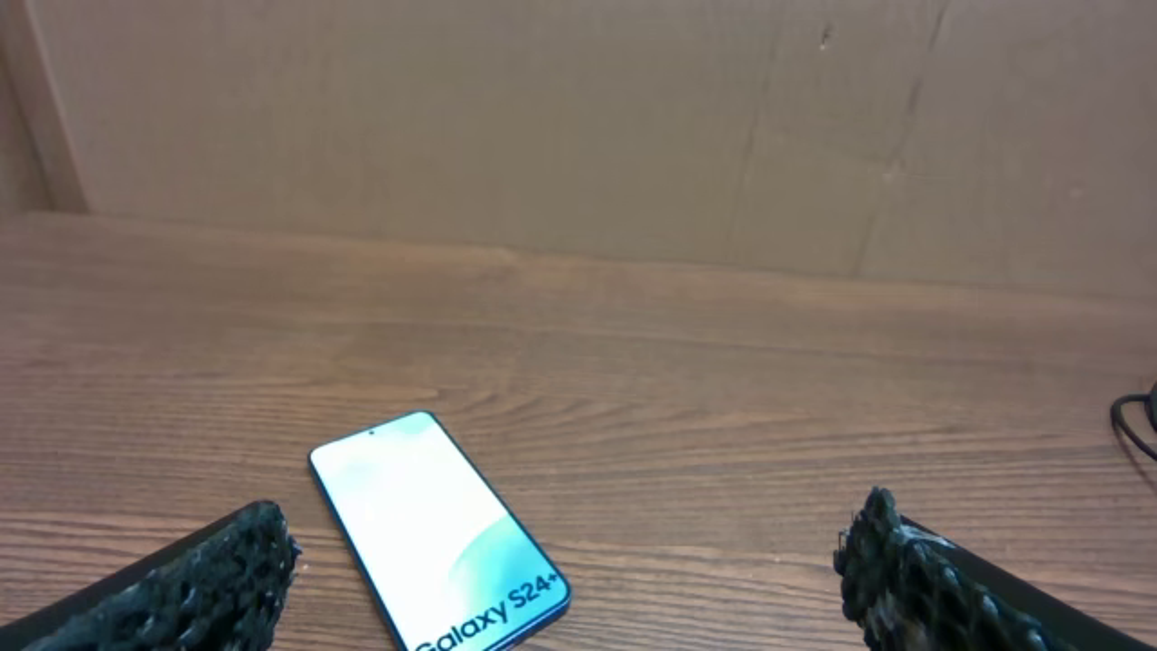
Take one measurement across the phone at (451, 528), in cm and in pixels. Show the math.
True size ≈ 7.3 cm
Opposite edges: (363, 572), (503, 503)
Size in the image = √((503 - 363)² + (572 - 503)²) = 156 px
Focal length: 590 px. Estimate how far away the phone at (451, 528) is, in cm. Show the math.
Distance from the camera = focal length × true size / size in the image = 590 × 7.3 / 156 = 27.6 cm
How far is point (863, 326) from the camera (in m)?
0.536
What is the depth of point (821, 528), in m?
0.322
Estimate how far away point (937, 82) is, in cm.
54.4
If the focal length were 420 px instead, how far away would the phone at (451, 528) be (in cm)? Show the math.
Distance from the camera = focal length × true size / size in the image = 420 × 7.3 / 156 = 19.7 cm
